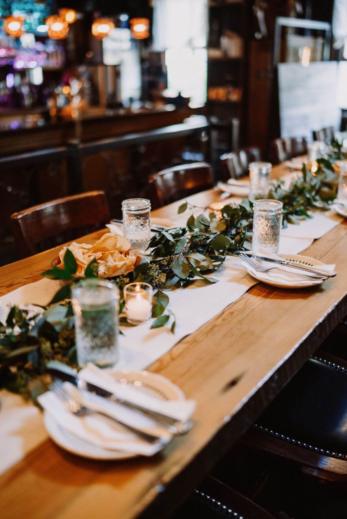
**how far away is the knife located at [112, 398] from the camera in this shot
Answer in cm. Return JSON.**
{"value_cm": 99.3}

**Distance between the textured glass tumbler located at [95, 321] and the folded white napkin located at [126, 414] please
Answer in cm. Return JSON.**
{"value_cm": 15.7}

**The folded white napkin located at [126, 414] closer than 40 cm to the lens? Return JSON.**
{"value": false}

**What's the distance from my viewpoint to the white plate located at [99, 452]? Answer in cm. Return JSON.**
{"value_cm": 92.7}

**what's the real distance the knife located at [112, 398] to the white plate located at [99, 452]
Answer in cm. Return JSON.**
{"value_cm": 8.6}

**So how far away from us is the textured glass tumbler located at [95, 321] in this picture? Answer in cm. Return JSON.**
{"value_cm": 106.0}

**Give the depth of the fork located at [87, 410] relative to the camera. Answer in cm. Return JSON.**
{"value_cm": 98.7}

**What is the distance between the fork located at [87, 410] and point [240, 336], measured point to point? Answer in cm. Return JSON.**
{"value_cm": 31.5}

